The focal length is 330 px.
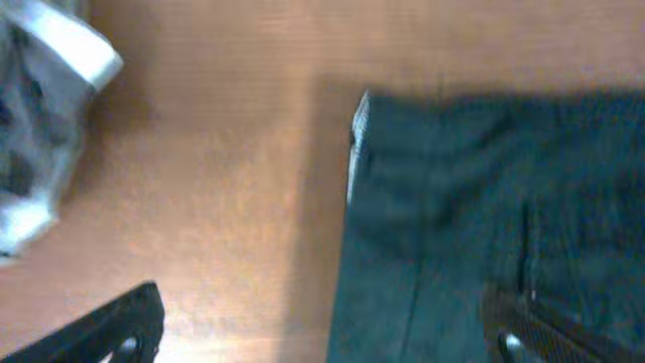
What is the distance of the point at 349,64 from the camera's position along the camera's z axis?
0.699ft

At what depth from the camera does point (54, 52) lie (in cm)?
17.5

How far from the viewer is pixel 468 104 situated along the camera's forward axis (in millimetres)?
208

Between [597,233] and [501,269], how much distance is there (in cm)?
6.3

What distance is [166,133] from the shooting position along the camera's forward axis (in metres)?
0.215

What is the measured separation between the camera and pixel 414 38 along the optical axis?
0.212 m

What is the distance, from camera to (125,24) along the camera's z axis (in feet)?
0.722

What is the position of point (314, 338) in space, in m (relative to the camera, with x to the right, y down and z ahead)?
(-0.005, 0.097, 0.203)

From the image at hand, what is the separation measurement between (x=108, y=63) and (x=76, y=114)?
40mm

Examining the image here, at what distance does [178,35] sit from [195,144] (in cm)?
7.5

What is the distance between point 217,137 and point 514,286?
209 mm

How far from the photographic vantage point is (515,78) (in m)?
0.209

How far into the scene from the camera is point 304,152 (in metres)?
0.211

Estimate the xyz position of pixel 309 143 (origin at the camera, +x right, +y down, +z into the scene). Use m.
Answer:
(-0.009, -0.025, 0.211)

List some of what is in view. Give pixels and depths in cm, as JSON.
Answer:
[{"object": "garment", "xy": [484, 203], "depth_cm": 20.3}]
